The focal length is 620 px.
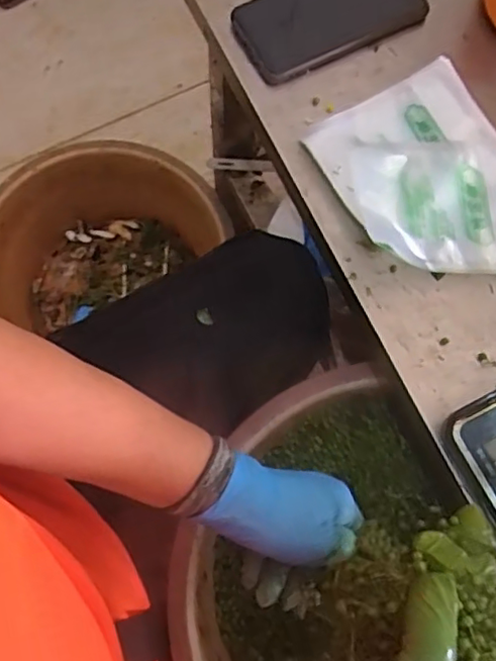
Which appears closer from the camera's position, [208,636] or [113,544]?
[113,544]

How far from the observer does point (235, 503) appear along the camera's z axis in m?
0.36

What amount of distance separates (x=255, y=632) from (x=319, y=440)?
0.591 ft

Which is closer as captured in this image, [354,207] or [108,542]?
[108,542]

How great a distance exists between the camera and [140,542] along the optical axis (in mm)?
542

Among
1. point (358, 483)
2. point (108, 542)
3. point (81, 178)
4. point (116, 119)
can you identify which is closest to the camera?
point (108, 542)

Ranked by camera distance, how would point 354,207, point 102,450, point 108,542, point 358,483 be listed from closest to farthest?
point 102,450, point 108,542, point 354,207, point 358,483

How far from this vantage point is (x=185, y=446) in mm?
357

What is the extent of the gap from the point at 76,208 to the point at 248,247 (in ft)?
1.66

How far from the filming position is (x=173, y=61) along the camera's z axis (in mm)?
1106

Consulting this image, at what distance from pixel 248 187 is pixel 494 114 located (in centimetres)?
32.4

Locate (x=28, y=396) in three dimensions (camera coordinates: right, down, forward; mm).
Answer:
(-117, 36, 328)

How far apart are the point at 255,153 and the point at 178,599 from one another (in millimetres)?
523

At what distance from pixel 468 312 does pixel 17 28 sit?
3.323ft

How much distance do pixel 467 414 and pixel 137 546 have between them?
0.31 m

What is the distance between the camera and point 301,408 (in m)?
0.51

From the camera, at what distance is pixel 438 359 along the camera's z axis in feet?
1.45

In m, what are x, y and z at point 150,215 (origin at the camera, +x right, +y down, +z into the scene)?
(-0.151, -0.175, 0.964)

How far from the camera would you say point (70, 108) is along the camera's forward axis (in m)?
1.07

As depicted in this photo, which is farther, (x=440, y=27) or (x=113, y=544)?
(x=440, y=27)

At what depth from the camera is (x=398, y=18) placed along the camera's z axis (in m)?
0.54

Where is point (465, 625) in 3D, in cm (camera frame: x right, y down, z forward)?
(10.2, 13.8, 27.9)

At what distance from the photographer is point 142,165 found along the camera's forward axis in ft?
2.86
